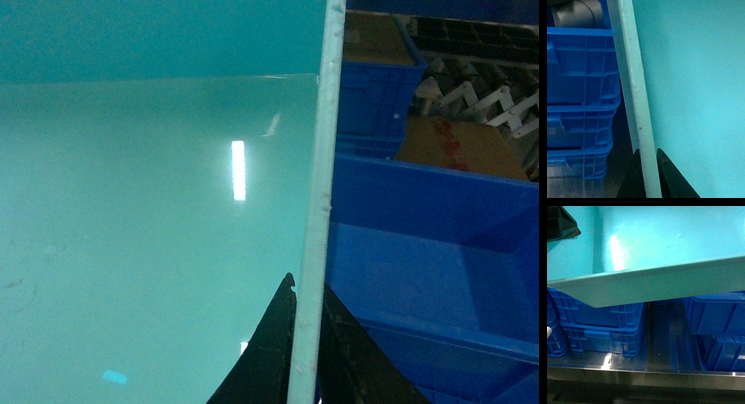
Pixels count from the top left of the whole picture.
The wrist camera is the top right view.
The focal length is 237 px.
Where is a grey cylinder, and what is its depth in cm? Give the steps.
Position in the image: (579, 13)
Edge pixels: (553, 19), (602, 11)
Span in pixels = sqrt((602 - 553)**2 + (19 - 11)**2) = 50 px
True span ~ 10.6 cm
Depth = focal length * true span / span in pixels = 237 * 10.6 / 50 = 50.2 cm
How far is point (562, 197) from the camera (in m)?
0.612
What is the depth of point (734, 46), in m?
0.177
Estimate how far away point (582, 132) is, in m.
0.449
